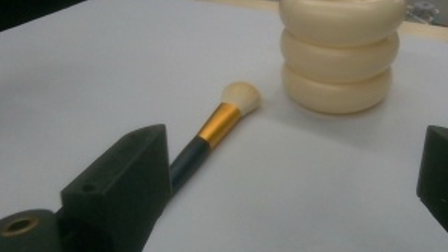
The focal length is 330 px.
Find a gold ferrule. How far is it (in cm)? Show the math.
Location: (225, 116)
Edges: (210, 116), (228, 132)
Size in pixels = sqrt((228 - 210)^2 + (132 - 116)^2) = 24 px
Real size: about 2.0 cm
Depth = focal length * real size / size in pixels = 330 * 2.0 / 24 = 27.5 cm
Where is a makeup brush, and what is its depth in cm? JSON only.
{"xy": [240, 95], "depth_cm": 28.8}
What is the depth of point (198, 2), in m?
0.56
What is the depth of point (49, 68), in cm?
39.5
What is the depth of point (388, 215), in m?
0.21
